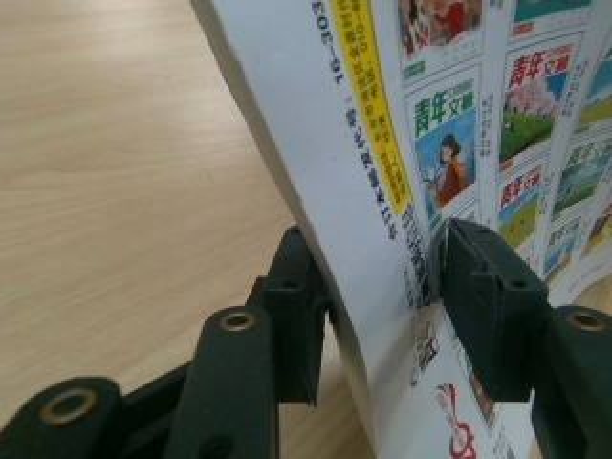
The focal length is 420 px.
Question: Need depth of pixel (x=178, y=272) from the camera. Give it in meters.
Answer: About 0.176 meters from the camera.

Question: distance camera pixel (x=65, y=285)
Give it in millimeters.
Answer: Depth: 164 millimeters.

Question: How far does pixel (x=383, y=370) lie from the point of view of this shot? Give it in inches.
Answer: Estimated at 3.4 inches.

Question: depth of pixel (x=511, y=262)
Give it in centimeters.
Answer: About 7.7 centimeters.

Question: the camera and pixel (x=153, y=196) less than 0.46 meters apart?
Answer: yes

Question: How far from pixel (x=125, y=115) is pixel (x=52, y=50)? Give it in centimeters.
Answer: The distance is about 7.4 centimeters.

